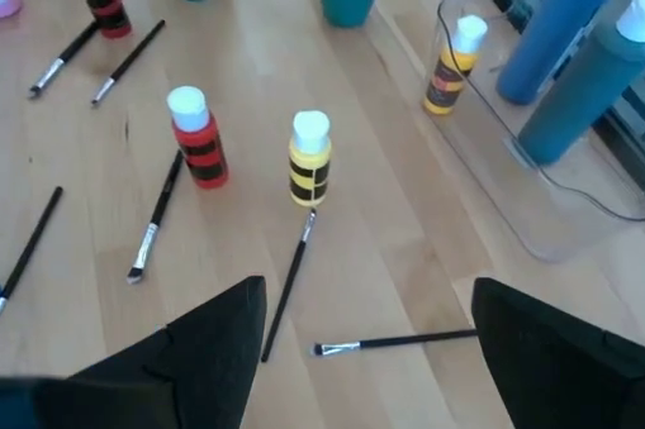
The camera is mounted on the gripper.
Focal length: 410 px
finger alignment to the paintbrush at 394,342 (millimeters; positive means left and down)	(-37, +149)
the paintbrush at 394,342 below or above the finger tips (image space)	below
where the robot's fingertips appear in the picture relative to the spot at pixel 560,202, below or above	below
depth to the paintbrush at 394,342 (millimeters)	330
